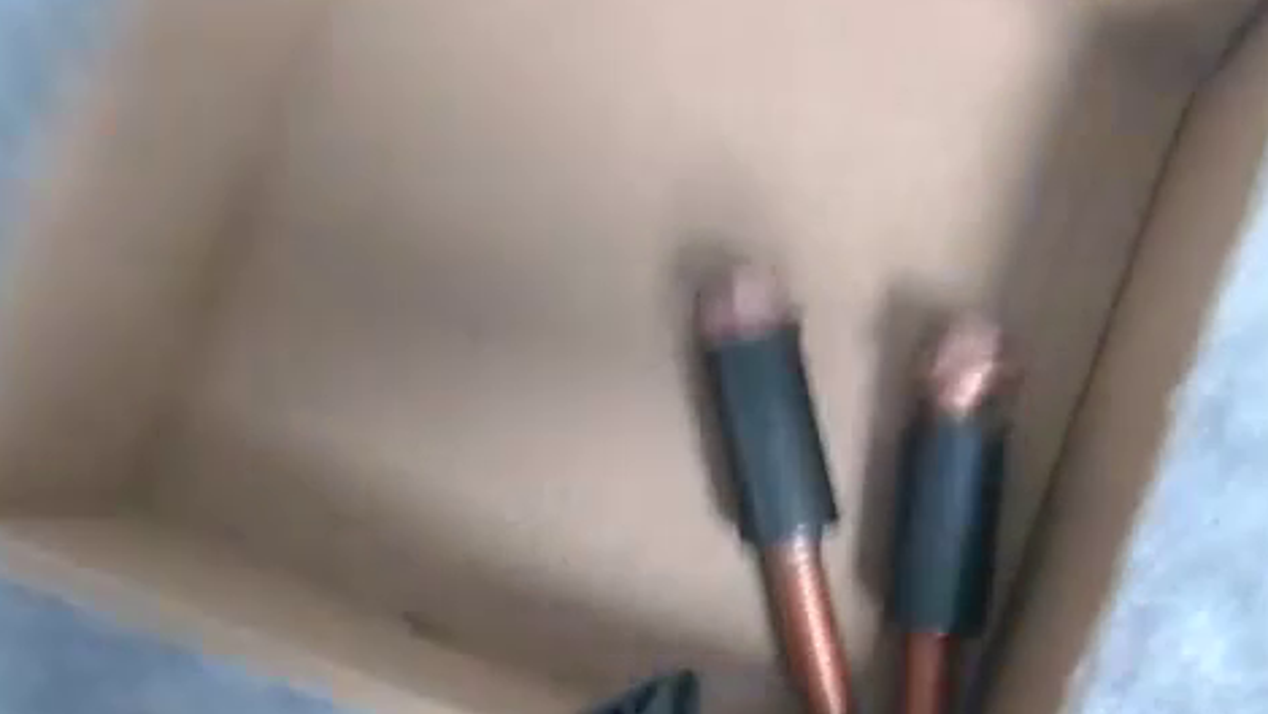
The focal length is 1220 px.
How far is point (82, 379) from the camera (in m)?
0.189
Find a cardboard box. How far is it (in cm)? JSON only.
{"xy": [328, 407], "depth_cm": 22.0}
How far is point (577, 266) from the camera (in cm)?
22.3
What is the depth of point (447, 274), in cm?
22.2
